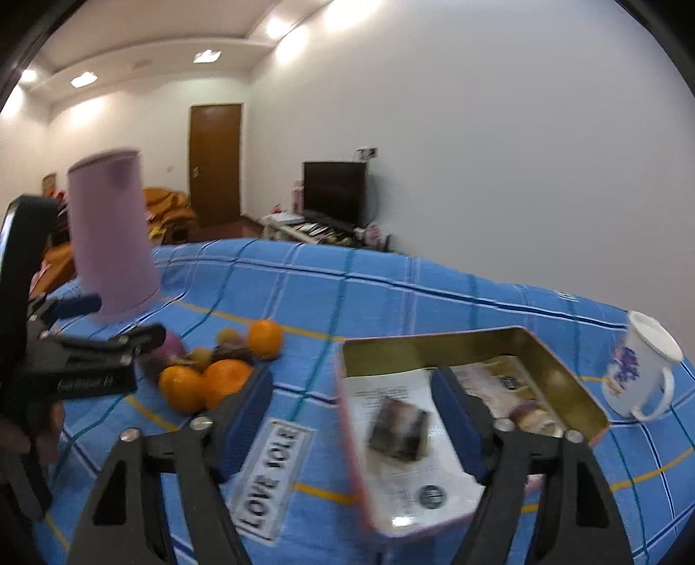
Work out how far the spot at (378, 352) is from the camera's viewpoint. Answer in a sentence.
In camera coordinates, the spot at (378, 352) has a depth of 22.1 cm.

Looking at this photo, what's the depth of the spot at (137, 381)? Answer in a sentence.
The camera sees the spot at (137, 381) at a depth of 18.6 cm.

Less than 330 cm between the lens and the spot at (312, 191)?
Yes.

please estimate depth for the spot at (172, 417)
Answer in a sentence.
The distance between the lens and the spot at (172, 417) is 16.5 cm.

Out of the spot at (243, 472) and the spot at (184, 322), which one is the farther away? Answer in a sentence.
Of the two, the spot at (243, 472) and the spot at (184, 322), the farther is the spot at (184, 322).

Say the depth of the spot at (261, 147). Answer in a sentence.
The image puts the spot at (261, 147) at a depth of 309.0 cm.

